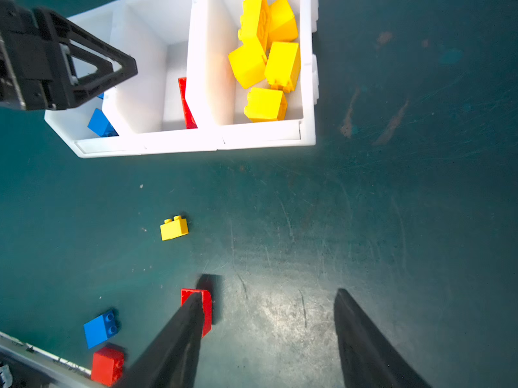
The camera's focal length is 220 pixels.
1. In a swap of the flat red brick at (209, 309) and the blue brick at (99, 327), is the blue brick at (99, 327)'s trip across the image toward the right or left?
right
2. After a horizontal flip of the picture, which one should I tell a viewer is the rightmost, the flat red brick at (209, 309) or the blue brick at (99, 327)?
the blue brick
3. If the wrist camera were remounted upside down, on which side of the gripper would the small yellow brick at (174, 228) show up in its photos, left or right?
right
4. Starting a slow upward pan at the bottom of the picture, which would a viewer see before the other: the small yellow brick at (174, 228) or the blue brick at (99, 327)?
the blue brick
